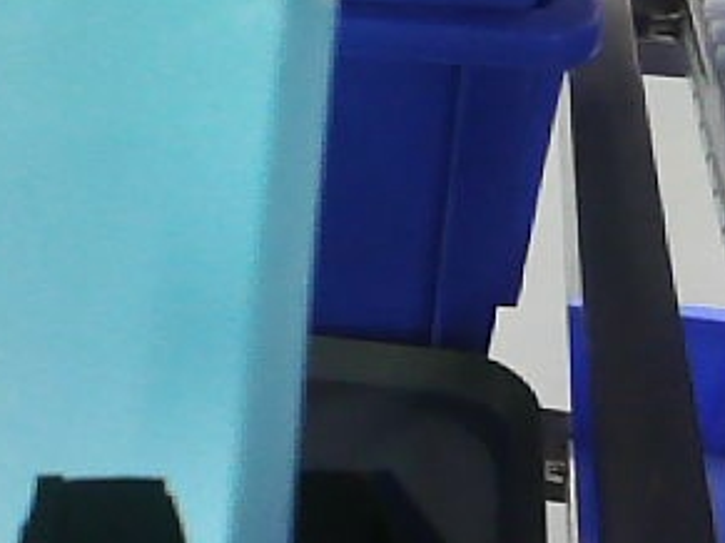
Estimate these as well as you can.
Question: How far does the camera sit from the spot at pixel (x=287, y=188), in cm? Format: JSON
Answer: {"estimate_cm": 11.7}

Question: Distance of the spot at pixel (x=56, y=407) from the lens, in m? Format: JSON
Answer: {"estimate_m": 0.206}

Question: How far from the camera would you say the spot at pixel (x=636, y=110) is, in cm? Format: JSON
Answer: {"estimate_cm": 69.3}

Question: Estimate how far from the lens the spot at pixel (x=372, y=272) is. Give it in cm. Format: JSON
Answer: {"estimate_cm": 53.7}

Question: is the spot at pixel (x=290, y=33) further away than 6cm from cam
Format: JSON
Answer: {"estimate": true}

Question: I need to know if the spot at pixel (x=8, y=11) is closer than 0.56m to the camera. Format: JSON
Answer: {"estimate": true}

